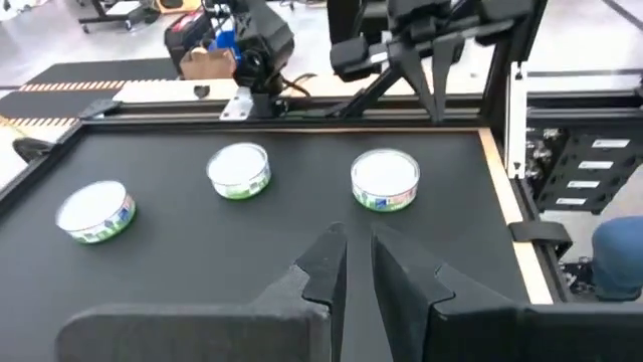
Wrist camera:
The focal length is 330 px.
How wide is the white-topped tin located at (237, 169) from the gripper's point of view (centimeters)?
8.1 cm
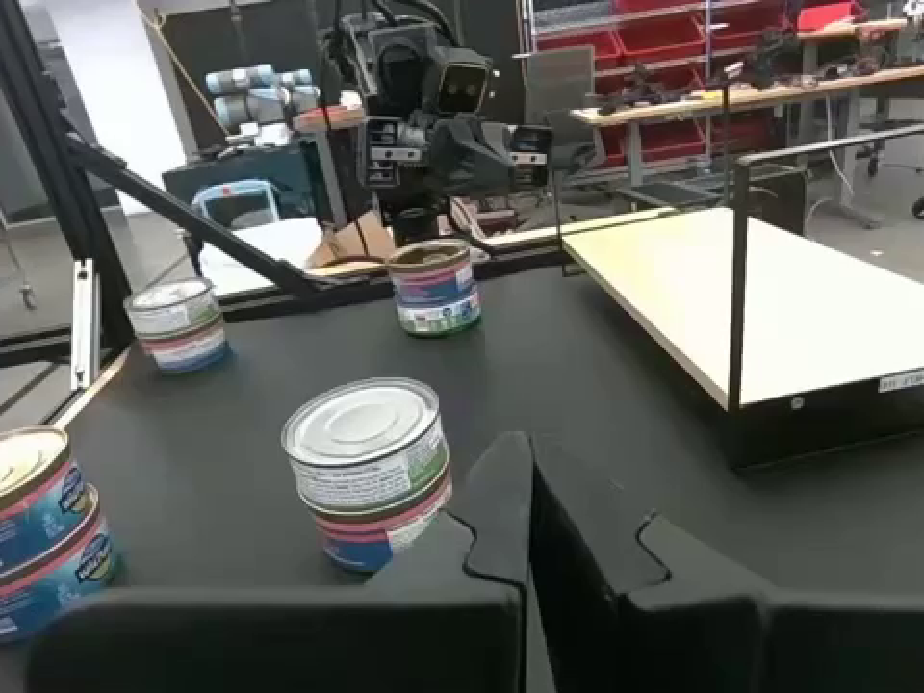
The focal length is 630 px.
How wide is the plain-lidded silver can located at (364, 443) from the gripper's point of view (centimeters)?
7.7 cm
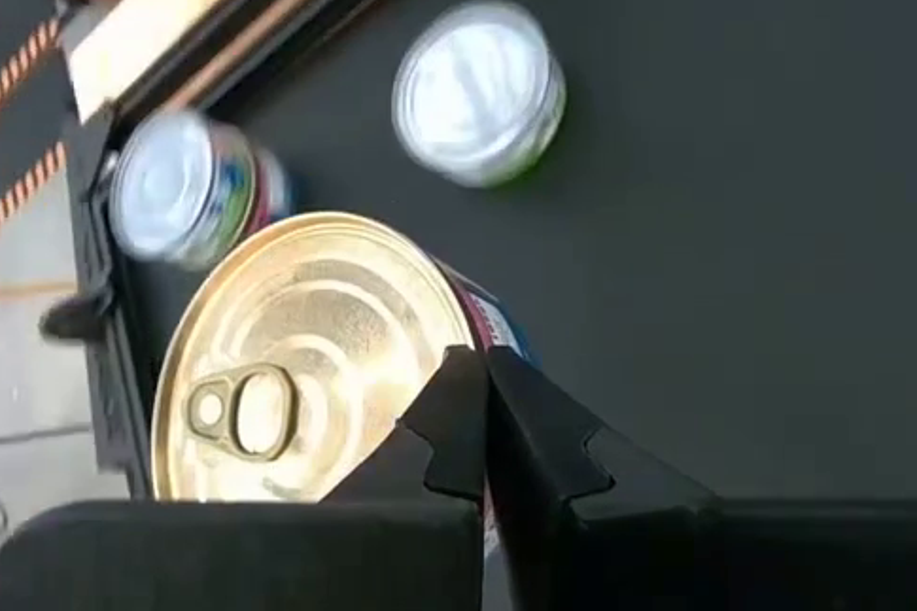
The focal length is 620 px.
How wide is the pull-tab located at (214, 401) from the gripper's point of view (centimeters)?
1.9 cm
